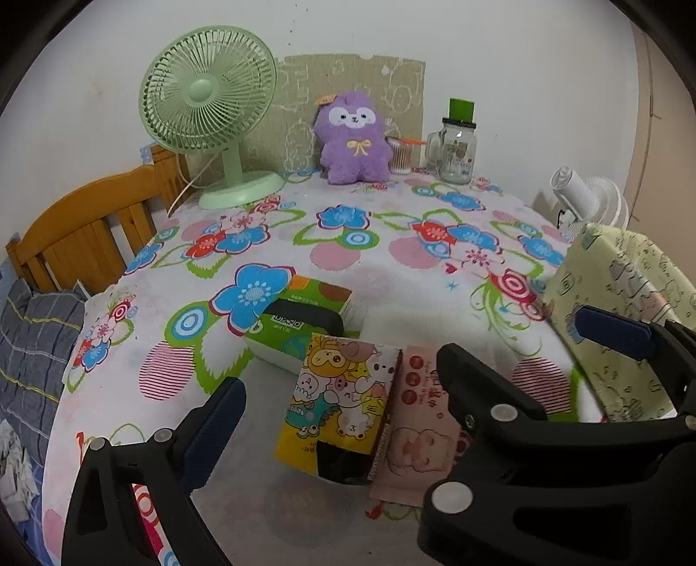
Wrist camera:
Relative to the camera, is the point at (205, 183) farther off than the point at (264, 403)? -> yep
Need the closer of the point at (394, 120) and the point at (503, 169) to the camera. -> point at (394, 120)
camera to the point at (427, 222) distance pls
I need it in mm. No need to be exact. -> 342
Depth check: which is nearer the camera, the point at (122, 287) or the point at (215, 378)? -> point at (215, 378)
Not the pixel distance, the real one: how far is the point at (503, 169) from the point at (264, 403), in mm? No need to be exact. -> 811
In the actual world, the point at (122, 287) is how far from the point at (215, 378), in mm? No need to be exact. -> 225
